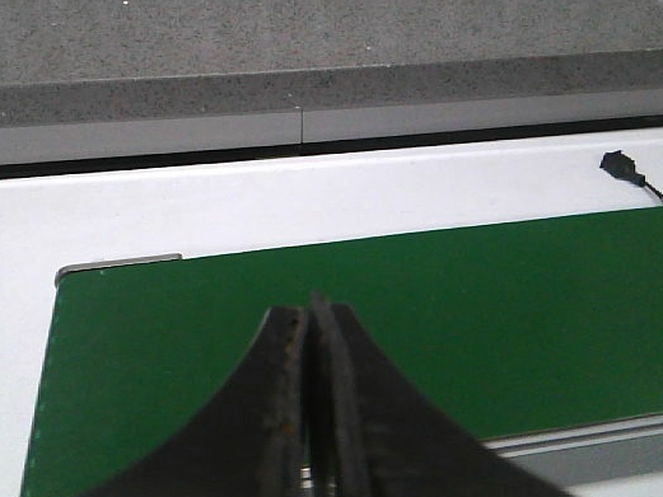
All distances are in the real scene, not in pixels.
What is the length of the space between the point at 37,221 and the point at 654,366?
18.38 inches

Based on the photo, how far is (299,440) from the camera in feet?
0.284

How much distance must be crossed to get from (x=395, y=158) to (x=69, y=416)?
0.379 m

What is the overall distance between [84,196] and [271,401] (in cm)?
51.4

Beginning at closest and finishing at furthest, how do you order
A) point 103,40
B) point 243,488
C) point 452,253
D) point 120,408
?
point 243,488, point 120,408, point 452,253, point 103,40

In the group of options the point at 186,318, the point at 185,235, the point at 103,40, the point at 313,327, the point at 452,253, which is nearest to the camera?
the point at 313,327

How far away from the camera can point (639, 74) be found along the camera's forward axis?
0.589 m

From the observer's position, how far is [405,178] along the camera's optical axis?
1.902 feet

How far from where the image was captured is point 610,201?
1.854 feet

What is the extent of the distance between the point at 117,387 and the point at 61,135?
11.73 inches

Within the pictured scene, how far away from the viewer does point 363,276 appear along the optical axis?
40.4 centimetres

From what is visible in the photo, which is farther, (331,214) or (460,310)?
(331,214)

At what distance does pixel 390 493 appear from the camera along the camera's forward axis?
6.3 centimetres

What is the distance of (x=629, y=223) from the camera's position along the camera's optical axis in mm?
443

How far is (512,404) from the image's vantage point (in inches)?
13.54

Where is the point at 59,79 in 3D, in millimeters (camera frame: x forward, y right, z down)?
(505, -227, -141)

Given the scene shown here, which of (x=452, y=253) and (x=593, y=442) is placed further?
(x=452, y=253)

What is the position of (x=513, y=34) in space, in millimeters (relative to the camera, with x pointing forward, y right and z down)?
(578, 169, -199)

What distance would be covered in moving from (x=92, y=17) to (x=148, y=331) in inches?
14.50

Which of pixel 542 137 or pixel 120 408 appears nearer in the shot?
pixel 120 408

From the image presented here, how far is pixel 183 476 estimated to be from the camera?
6.4cm

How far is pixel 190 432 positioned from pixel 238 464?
1.1cm

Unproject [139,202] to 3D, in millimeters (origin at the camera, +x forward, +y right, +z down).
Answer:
(545, -170, -40)
